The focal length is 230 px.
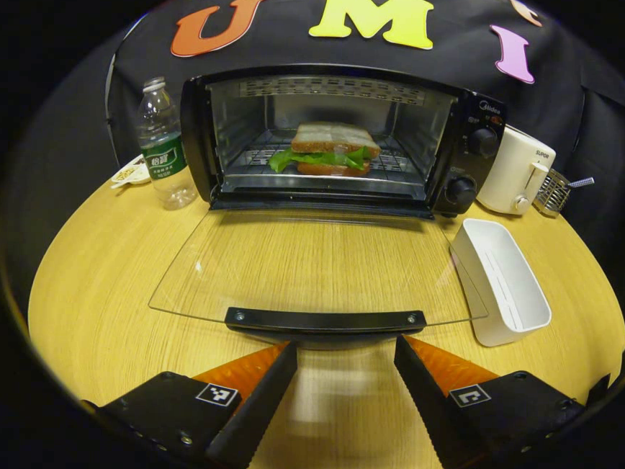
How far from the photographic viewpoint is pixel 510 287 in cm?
16.4

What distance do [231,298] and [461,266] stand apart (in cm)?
22.5

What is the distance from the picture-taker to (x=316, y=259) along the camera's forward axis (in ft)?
0.750

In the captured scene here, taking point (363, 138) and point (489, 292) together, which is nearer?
point (489, 292)

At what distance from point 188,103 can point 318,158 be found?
15.6 cm

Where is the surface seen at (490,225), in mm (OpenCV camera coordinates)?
(194, -13, 198)

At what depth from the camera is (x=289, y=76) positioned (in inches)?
6.02

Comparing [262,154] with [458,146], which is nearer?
[458,146]

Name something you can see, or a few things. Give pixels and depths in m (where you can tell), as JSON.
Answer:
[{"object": "small dish", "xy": [129, 173]}, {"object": "black electric oven", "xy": [476, 133], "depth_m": 0.158}, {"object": "wire rack", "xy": [559, 190]}, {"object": "water bottle", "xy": [163, 148]}, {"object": "white rectangular tray", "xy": [505, 280], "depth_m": 0.177}, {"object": "round wooden table", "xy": [109, 296]}]

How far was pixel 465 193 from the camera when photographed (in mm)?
204

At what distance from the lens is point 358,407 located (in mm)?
121

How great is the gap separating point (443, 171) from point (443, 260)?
11.0 cm

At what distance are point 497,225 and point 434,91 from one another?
0.571 ft

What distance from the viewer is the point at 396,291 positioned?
0.645 ft

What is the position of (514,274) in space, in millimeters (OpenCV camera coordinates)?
(200, 45, 162)

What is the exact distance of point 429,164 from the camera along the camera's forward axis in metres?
0.214

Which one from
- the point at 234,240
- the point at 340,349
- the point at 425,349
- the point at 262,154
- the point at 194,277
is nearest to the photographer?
the point at 425,349

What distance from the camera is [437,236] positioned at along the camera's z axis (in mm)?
249
